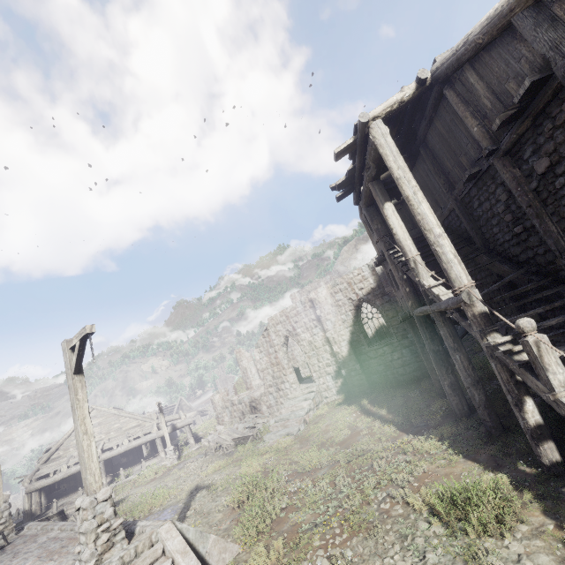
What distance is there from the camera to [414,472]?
24.1 ft

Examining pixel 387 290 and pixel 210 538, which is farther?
pixel 387 290

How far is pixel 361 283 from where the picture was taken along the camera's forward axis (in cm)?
1852

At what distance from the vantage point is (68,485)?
22.3 meters

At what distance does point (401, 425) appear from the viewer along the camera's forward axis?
39.3 feet

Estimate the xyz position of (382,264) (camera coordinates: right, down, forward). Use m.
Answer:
(4.85, -0.88, 13.67)

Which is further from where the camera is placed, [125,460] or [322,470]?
[125,460]

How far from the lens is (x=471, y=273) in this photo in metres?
10.2

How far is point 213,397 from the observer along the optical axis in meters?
26.5

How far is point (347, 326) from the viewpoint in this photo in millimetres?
19094

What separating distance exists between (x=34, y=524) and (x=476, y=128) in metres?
20.5

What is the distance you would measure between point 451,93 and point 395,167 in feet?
7.84

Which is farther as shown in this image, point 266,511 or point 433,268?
point 433,268

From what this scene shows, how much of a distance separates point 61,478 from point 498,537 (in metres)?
27.6

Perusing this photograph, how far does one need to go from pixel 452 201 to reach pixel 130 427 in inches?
1168

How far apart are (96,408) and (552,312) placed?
3121 cm

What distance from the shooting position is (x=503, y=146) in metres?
6.41

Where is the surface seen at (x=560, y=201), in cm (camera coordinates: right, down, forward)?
(564, -164, 573)

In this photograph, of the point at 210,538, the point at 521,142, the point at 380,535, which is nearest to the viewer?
the point at 380,535

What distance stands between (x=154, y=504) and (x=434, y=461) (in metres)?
12.8

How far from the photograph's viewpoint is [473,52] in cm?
621

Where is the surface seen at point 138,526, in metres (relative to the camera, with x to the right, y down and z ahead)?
(-3.39, 5.74, 6.64)

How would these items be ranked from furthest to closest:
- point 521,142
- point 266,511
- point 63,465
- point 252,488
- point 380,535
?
point 63,465, point 252,488, point 266,511, point 521,142, point 380,535
